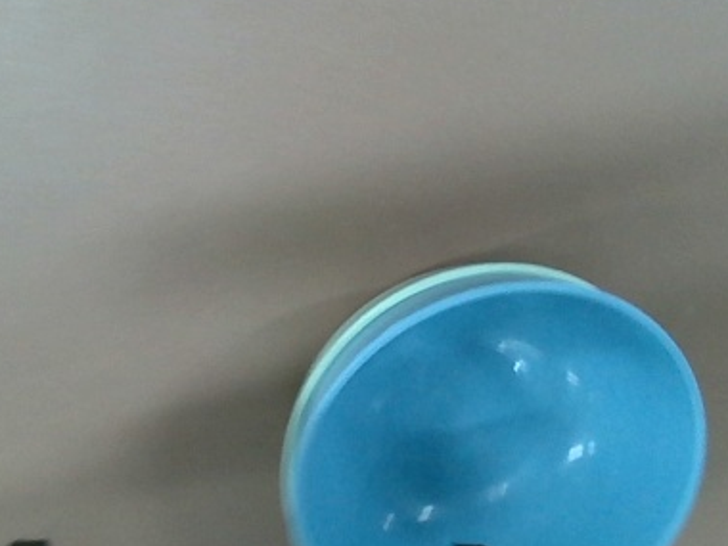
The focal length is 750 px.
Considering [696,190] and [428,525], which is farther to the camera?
[696,190]

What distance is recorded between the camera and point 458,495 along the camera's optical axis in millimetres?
281

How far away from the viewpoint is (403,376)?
270 mm

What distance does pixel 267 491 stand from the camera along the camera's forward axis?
11.45 inches

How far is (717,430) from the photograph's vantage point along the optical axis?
32.7cm

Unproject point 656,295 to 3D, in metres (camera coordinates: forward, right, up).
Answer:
(0.308, 0.117, -0.009)

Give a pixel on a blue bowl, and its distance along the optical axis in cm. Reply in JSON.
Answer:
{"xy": [506, 439], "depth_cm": 28.1}

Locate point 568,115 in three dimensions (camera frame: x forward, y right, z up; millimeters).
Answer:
(286, 76, 59)

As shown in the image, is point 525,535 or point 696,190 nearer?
point 525,535

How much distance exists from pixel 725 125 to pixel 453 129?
10.9 centimetres

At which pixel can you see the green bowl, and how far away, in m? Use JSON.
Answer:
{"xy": [338, 359], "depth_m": 0.249}

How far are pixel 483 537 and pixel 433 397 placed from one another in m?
0.06

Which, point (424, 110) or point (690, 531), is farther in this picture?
point (690, 531)

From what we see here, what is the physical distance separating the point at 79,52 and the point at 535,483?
8.83 inches

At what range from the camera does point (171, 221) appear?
262mm

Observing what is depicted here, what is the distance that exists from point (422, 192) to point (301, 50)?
2.66 inches

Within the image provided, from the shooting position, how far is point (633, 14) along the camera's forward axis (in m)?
0.28

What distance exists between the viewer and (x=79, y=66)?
0.806 ft

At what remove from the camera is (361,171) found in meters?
0.27
